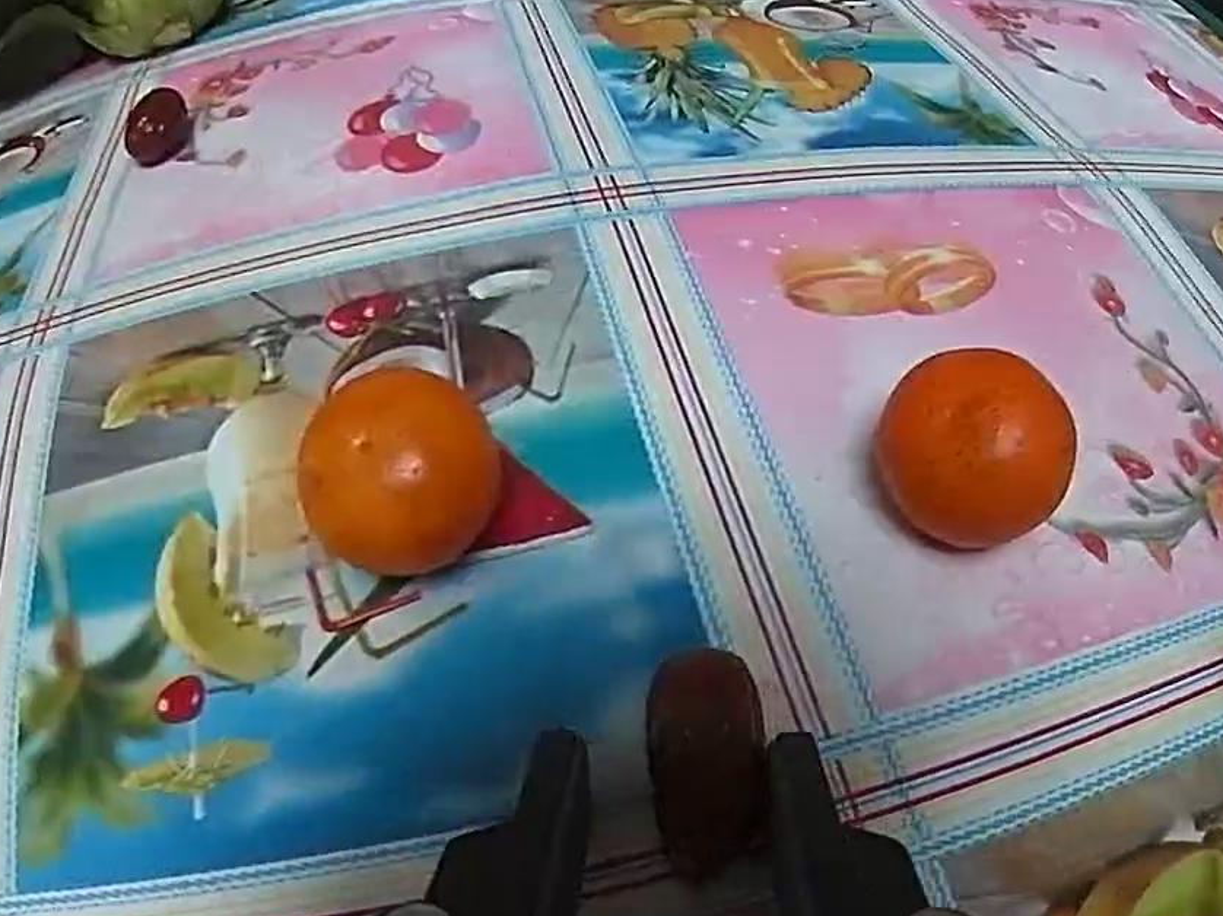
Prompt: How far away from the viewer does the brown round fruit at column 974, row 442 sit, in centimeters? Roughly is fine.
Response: 13 centimeters from the camera.

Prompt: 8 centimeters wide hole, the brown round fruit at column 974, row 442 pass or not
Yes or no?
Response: Yes.

